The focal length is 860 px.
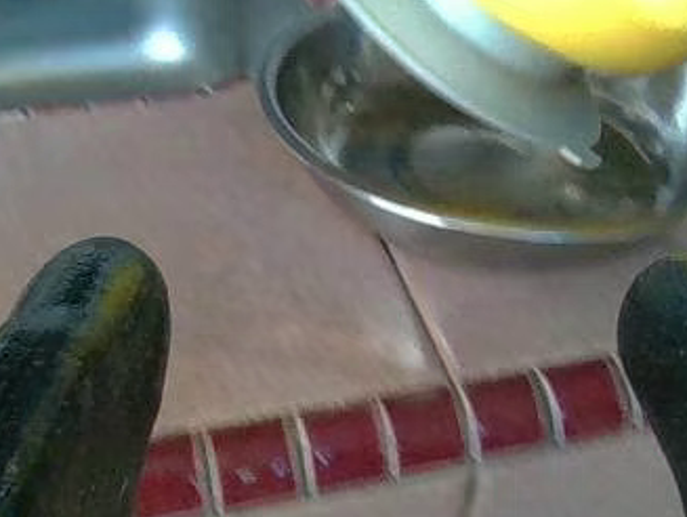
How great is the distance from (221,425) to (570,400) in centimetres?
7.9

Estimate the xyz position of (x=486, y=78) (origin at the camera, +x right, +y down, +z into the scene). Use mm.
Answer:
(36, -46, 216)

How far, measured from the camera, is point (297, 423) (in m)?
0.187

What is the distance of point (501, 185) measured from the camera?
25.8 cm

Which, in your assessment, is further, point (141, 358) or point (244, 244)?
point (244, 244)

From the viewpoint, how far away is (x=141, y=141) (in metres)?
0.268

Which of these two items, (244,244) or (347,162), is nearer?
(244,244)

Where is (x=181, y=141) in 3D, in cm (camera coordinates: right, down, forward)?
(-5.1, -3.7, 26.9)

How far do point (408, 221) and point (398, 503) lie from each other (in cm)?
6.7

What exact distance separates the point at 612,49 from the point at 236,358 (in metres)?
0.115

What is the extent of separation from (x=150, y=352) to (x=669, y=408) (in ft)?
0.188

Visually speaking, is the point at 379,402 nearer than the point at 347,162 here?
Yes

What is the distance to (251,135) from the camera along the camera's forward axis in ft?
0.891

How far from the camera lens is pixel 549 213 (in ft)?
0.816

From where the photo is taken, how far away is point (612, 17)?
0.629 feet

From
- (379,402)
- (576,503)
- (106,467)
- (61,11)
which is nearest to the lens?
(106,467)

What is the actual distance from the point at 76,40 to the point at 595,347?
49.2cm

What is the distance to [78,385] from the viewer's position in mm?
73

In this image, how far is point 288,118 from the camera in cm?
24.4

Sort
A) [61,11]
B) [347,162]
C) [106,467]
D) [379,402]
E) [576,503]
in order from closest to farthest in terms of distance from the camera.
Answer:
[106,467]
[379,402]
[576,503]
[347,162]
[61,11]

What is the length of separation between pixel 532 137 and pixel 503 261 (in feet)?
0.107

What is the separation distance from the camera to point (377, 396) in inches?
7.61

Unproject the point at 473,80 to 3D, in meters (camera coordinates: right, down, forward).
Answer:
(0.033, -0.045, 0.213)
